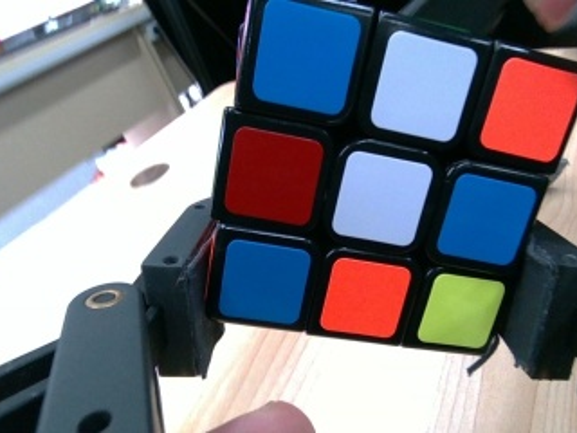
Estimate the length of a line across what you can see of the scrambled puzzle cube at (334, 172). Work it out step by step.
Real size ≈ 6.1 cm
Edges: (220, 146), (535, 218)
Apparent size = sqrt((535 - 220)^2 + (218 - 146)^2) = 323 px
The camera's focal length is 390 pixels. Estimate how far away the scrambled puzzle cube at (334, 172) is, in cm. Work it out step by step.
Distance = focal length * real size / apparent size = 390 * 6.1 / 323 = 7.4 cm
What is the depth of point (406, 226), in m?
0.076
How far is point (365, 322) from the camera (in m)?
0.080
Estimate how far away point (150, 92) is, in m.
1.717
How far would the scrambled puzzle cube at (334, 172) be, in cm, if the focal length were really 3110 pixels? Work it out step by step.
Distance = focal length * real size / apparent size = 3110 * 6.1 / 323 = 58.7 cm
